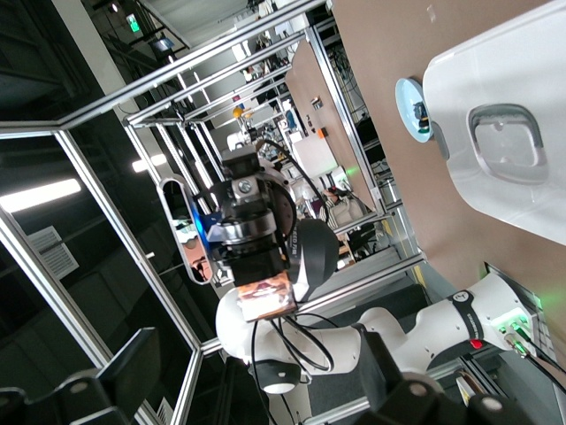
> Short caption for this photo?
White robot arm in a metal-framed workspace
> Any idea how far point (x=435, y=235) is from the point at (x=265, y=300) (m)? Digits only.
1.185
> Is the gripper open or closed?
The dark fingers at the bottom edge are apart, so it looks open.
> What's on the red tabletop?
The tabletop is brown; a white plastic bin is on it.
> Depth reading at the point at (x=265, y=300) (m)? Digits only.
0.216
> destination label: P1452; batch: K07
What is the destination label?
The destination label is P1452.
